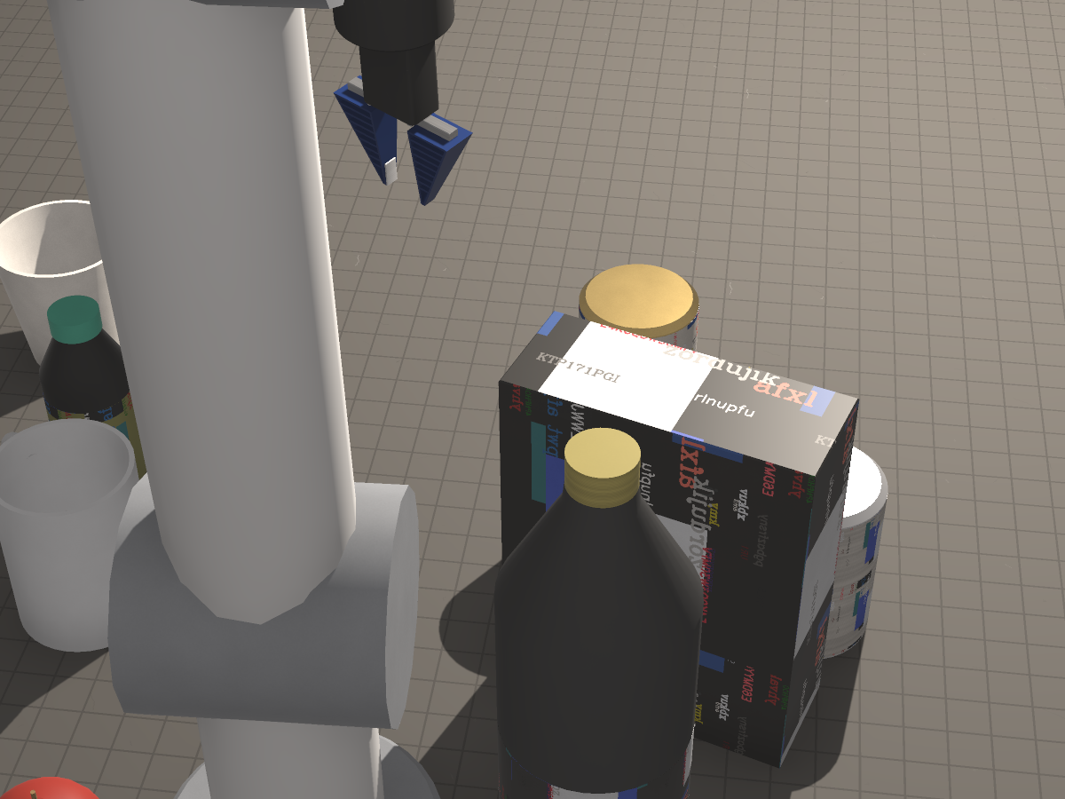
Question: Is it the bottle @ column 597, row 640 or the mug @ column 68, row 542 that's closer to the camera?
Answer: bottle

Question: From this vantage point, how far off is the box @ column 713, row 491? I need it in cm. Digits only.
Answer: 91.2

Question: Let me know the depth of the spot at column 492, row 533. I need it in cm. Digits only.
Answer: 115.4

Question: Is the spot at column 68, row 454 or is the spot at column 575, row 24 the farther one from the camera?
Answer: spot at column 575, row 24

Question: Which is at less depth: the spot at column 746, row 600 or the spot at column 1016, row 452?
Answer: spot at column 746, row 600

Question: I'm trying to tell which is farther from the camera, the spot at column 356, row 399 or the spot at column 319, row 734.
Answer: spot at column 356, row 399

Question: For the log: distance between the mug @ column 68, row 542 and the bottle @ column 597, row 640? I need it in cm. Digits only.
Answer: 38.9

